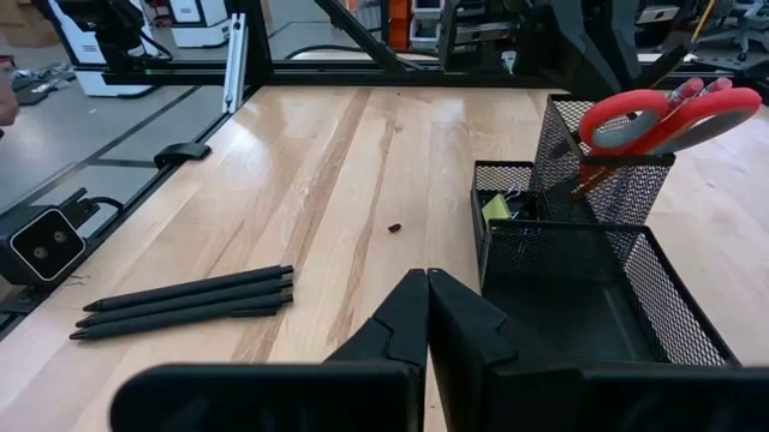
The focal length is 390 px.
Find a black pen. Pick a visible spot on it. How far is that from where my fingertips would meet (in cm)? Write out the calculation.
Where the fingertips would meet: pixel (424, 282), depth: about 10.9 cm
Black pen: pixel (257, 306), depth: about 26.6 cm
Forward = object depth - fingertip depth = 26.6 - 10.9 = 15.7 cm
Right of the fingertips: about -9.9 cm
Down from the fingertips: about 4.3 cm
Total distance = sqrt(forward^2 + right^2 + down^2) = sqrt(15.7^2 + (-9.9)^2 + 4.3^2) = 19.1 cm
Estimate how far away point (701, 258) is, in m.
0.29
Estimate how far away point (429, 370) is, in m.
0.23
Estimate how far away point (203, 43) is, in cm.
332.3
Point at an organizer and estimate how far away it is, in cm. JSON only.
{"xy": [618, 202], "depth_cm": 24.4}
